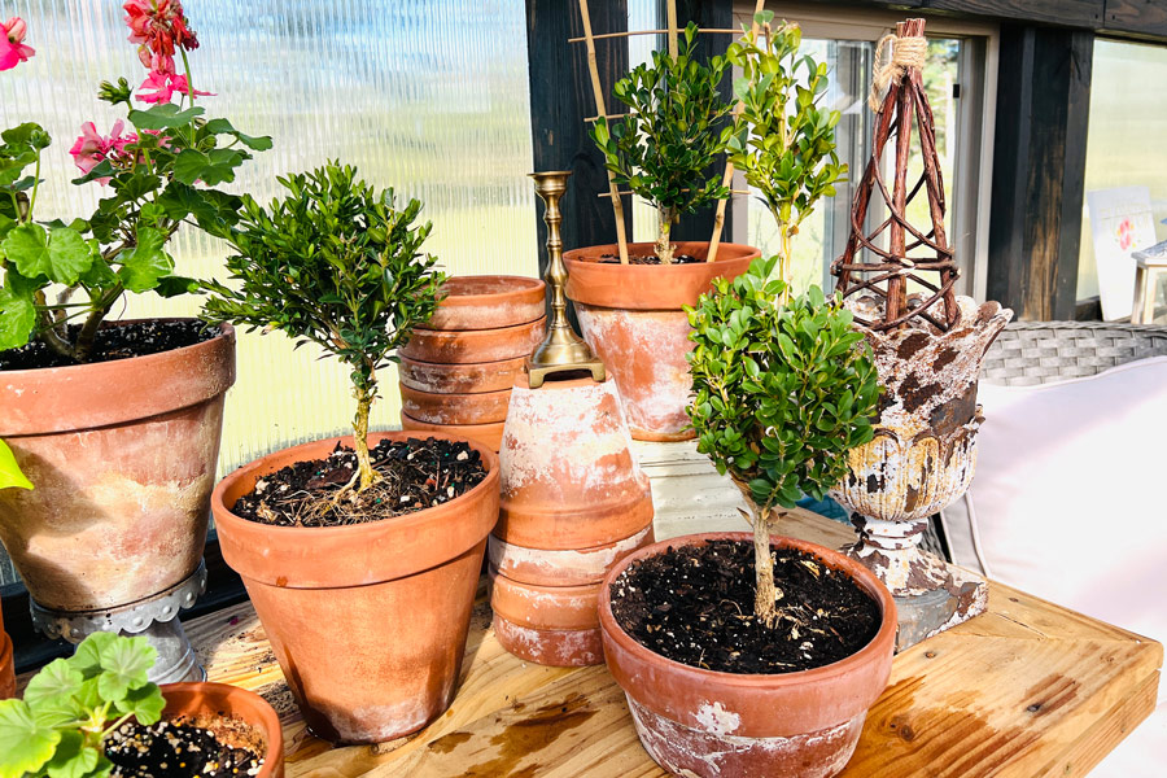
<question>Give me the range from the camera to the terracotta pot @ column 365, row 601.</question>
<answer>It's about 75.7cm away.</answer>
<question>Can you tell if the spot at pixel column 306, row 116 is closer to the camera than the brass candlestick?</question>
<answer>No.</answer>
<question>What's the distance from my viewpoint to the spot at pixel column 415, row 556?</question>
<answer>75.7cm from the camera.</answer>
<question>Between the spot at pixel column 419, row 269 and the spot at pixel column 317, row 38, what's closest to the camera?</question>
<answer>Should be the spot at pixel column 419, row 269.</answer>
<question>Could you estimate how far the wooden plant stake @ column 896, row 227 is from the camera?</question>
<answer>That's 86.6cm.</answer>
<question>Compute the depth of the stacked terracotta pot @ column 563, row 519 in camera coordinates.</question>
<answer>Approximately 87.3cm.</answer>
